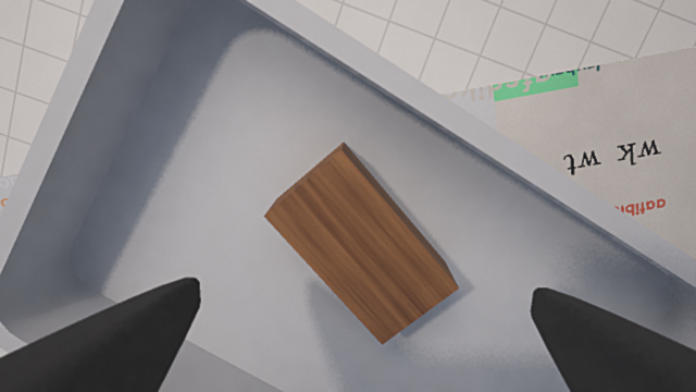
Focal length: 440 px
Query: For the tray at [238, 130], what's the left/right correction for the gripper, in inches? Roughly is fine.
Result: left by 2in
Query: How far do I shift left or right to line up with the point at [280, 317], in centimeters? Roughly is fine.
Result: left by 4cm
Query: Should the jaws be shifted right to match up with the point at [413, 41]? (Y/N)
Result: Y
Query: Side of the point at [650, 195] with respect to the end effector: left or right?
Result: right
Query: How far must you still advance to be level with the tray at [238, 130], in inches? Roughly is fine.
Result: approx. 3in
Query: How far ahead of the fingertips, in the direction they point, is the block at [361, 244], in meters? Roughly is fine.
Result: approx. 0.04m
